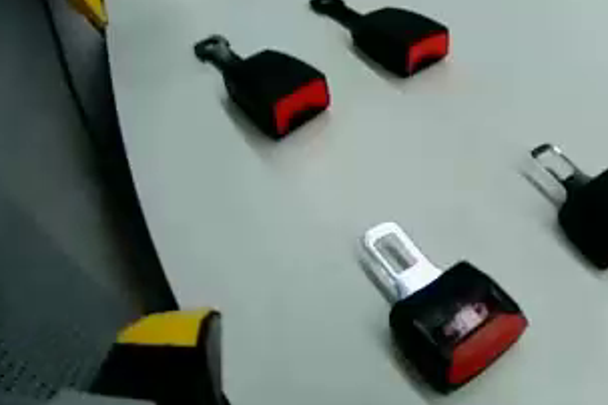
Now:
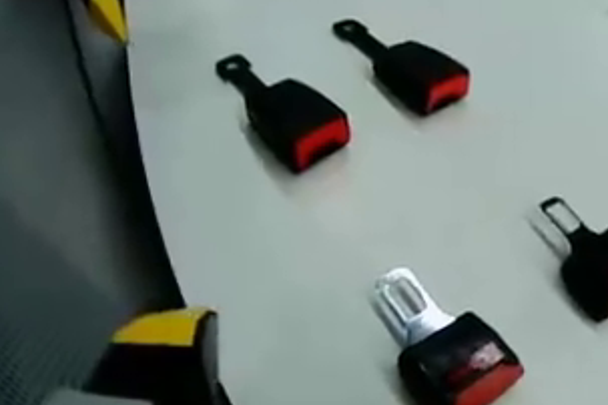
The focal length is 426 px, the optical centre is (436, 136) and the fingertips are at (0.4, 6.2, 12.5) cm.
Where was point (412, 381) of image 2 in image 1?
[406, 341]
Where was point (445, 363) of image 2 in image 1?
[440, 317]
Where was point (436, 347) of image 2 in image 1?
[429, 302]
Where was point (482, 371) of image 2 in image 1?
[481, 325]
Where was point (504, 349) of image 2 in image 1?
[504, 299]
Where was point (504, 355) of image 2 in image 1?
[505, 306]
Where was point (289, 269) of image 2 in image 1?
[272, 235]
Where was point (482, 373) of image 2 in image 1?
[482, 328]
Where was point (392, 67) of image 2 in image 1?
[370, 33]
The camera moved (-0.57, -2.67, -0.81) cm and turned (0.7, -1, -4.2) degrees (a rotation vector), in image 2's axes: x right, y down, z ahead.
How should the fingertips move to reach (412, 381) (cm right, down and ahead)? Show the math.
Match in image 1: (406, 341)
Lens distortion: too large to triangulate
Depth by eye ≈ 18.0 cm
Right of the camera ≈ -1.1 cm
Down from the camera ≈ 11.8 cm
From the fingertips = (right, down, depth) - fingertips = (-1.1, 11.8, 18.0) - (0.4, 6.2, 12.5) = (-1.5, 5.6, 5.5) cm
Between the fingers? no
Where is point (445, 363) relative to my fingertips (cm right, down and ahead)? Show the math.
Match in image 1: (440, 317)
Lens distortion: too large to triangulate
Depth by eye ≈ 17.5 cm
Right of the camera ≈ 0.4 cm
Down from the camera ≈ 10.4 cm
From the fingertips = (right, down, depth) - fingertips = (0.4, 10.4, 17.5) - (0.4, 6.2, 12.5) = (0.0, 4.2, 5.0) cm
Between the fingers? no
